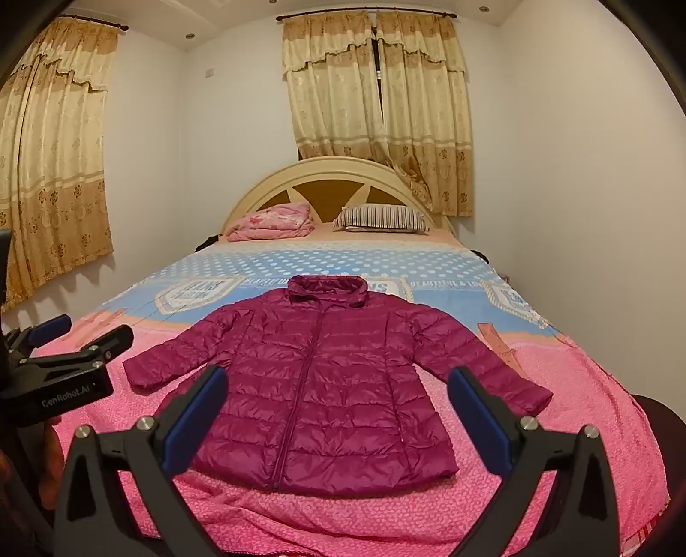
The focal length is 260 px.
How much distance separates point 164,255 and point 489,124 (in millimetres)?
2992

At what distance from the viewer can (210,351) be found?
1.702 ft

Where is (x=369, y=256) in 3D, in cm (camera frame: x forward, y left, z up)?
(116.0, -15.2, 16.3)

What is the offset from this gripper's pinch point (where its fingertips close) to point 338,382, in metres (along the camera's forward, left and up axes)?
(0.292, -0.004, -0.112)

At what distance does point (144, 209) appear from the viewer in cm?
168.4

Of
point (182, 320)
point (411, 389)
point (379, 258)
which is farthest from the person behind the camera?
point (379, 258)

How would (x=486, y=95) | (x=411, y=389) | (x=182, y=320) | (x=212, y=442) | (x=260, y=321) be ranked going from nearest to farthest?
(x=212, y=442) < (x=411, y=389) < (x=260, y=321) < (x=182, y=320) < (x=486, y=95)

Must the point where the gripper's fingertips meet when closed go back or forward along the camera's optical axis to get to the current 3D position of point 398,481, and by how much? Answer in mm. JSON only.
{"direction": "forward", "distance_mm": 120}

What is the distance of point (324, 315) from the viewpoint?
0.649 m

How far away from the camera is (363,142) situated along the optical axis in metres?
1.769

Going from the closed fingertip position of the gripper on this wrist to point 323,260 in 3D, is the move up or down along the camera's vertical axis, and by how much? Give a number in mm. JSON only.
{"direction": "up", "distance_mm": 179}

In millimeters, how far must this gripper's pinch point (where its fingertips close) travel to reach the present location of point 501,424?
83

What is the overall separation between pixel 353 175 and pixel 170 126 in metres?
1.813

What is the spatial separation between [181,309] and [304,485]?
2.234 feet

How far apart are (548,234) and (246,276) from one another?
6.097 feet

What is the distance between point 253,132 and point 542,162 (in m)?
2.276

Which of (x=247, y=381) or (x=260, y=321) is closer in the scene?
(x=247, y=381)

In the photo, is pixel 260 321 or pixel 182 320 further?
pixel 182 320

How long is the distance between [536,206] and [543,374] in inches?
66.40

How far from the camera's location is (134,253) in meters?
1.642

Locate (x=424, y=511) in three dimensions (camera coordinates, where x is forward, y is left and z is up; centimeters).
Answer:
(22.0, -10.7, -26.2)

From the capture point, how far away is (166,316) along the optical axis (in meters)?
0.689

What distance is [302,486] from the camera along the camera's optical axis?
255 millimetres

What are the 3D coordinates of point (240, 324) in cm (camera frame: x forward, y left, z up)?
(57.5, 21.8, -7.2)

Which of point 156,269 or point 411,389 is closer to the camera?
point 411,389

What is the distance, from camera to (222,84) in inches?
66.61

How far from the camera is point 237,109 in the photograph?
1789mm
